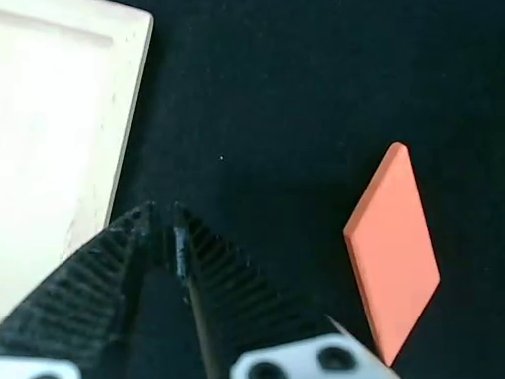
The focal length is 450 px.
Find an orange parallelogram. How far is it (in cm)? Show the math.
Location: (393, 254)
Endpoints: (352, 264), (431, 243)
Size in pixels = sqrt((431 - 352)**2 + (264 - 243)**2) = 82 px
Physical size ~ 2.6 cm
Depth = focal length * physical size / size in pixels = 450 * 2.6 / 82 = 14.3 cm
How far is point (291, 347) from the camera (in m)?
0.08
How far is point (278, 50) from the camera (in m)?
0.15
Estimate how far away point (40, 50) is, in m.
0.15
